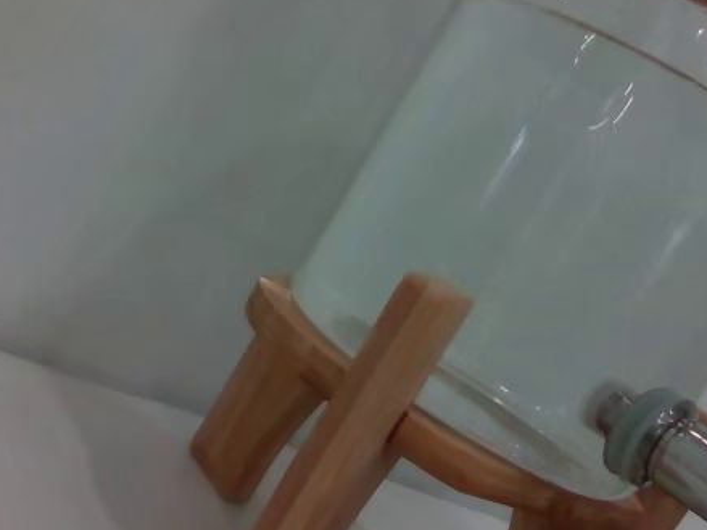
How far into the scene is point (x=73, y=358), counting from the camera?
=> It's roughly 45.5 cm from the lens.
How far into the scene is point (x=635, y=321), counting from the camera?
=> It's roughly 31.5 cm from the lens.
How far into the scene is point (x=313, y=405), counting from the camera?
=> It's roughly 41.2 cm from the lens.
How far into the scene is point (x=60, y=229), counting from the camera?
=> It's roughly 43.4 cm from the lens.
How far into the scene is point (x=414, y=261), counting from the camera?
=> It's roughly 32.3 cm from the lens.
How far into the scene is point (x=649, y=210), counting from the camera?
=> It's roughly 30.4 cm from the lens.
